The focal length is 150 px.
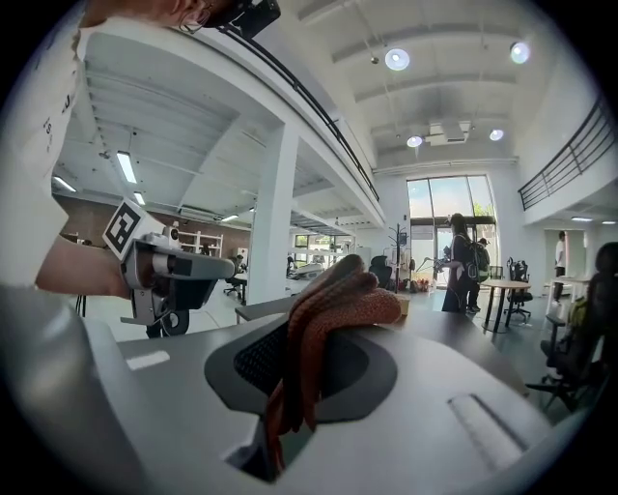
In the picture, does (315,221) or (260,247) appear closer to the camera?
(260,247)

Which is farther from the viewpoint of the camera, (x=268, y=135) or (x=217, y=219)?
(x=217, y=219)

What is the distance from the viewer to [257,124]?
127.3cm

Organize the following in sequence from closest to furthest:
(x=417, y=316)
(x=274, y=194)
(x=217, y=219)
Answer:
(x=417, y=316) < (x=274, y=194) < (x=217, y=219)

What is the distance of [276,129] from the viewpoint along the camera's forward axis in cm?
130.9

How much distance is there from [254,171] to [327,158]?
1538 millimetres

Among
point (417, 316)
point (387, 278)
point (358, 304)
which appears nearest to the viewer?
point (358, 304)

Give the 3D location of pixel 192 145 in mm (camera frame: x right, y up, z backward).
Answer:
(-1880, 1590, -1723)

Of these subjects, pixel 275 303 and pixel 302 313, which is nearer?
pixel 302 313

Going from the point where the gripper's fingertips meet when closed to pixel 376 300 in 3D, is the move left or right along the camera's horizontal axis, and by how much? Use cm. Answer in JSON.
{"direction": "right", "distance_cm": 4.7}

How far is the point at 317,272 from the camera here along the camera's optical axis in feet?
6.89

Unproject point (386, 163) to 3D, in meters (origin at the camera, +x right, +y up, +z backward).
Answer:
(3.432, 3.462, -5.442)

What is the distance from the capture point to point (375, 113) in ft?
12.41

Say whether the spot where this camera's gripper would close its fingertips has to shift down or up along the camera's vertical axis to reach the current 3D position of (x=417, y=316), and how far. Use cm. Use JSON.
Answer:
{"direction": "down", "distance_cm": 41.3}

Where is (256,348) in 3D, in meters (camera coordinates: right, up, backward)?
(-0.027, -0.054, -0.063)

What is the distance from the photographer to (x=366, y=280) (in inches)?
3.23

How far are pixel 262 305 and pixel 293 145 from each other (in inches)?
59.64

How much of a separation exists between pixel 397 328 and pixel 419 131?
6785 mm

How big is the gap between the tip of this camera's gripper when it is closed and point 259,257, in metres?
1.16

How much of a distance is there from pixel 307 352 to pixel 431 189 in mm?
7347

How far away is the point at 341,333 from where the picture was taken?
0.07m

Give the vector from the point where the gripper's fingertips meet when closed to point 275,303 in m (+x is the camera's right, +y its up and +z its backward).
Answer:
(-0.214, -0.356, -0.830)

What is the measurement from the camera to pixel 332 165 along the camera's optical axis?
2048 mm

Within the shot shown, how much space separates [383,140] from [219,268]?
7248mm

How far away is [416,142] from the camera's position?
377.8 cm

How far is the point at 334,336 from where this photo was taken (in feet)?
0.25
